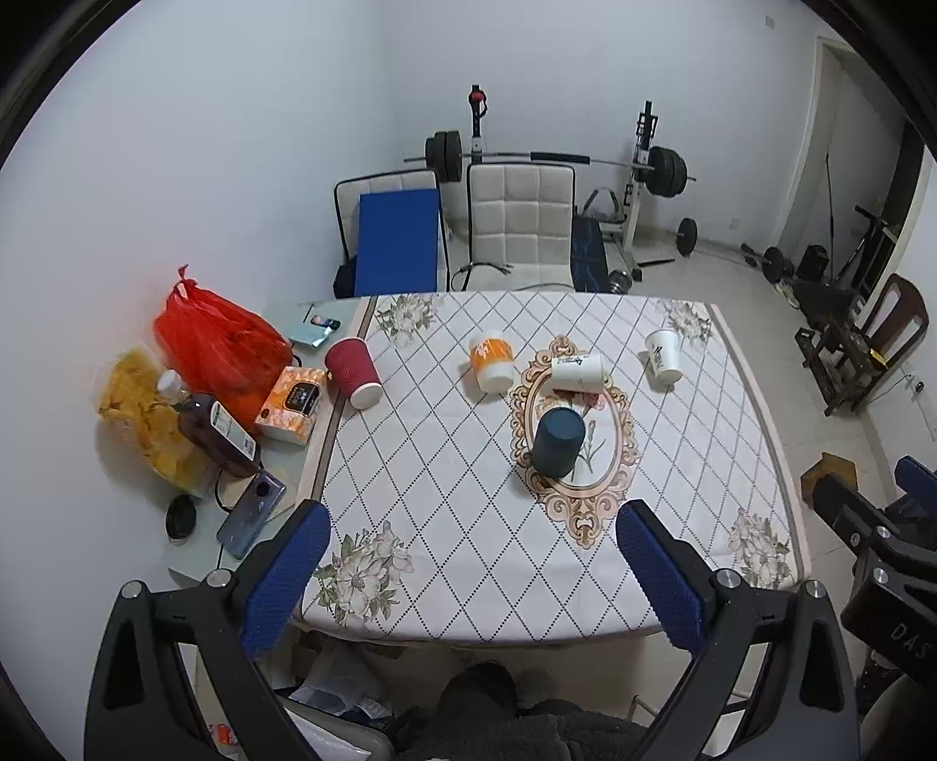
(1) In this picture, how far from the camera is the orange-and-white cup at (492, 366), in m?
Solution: 0.590 meters
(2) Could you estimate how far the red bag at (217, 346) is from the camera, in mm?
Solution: 523 millimeters
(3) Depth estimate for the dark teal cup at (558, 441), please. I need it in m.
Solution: 0.460 meters
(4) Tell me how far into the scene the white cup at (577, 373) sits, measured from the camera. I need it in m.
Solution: 0.581 meters
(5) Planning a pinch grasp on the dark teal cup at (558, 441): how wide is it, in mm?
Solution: 67 millimeters
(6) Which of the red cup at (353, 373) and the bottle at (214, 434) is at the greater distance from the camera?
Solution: the red cup
